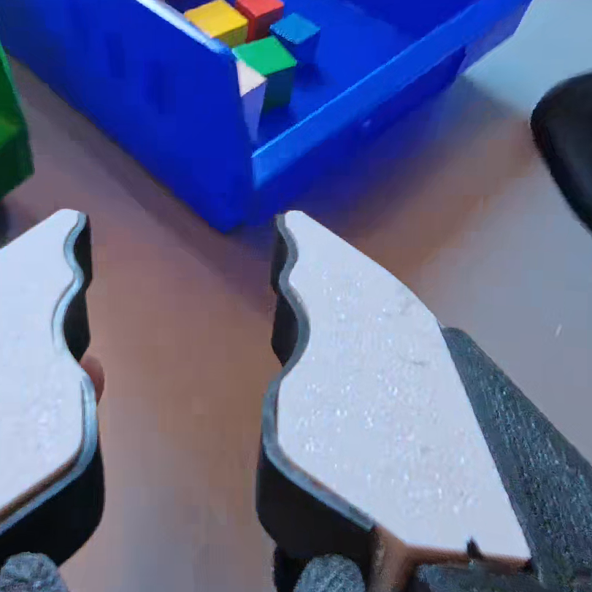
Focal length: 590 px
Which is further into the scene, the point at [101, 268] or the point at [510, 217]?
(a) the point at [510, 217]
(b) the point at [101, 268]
a
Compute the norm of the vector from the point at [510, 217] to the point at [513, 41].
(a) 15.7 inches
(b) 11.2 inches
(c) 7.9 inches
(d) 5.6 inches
d
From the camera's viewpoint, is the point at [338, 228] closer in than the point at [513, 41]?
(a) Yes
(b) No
a
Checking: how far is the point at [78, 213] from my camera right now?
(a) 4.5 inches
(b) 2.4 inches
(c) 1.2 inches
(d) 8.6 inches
a
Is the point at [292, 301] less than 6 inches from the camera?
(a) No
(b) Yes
b
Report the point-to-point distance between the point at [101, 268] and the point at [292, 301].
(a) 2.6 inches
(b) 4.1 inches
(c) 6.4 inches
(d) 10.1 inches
c
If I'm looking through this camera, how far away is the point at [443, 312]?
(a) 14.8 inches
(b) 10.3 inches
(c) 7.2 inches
b
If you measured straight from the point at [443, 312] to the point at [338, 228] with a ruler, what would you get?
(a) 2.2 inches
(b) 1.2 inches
a
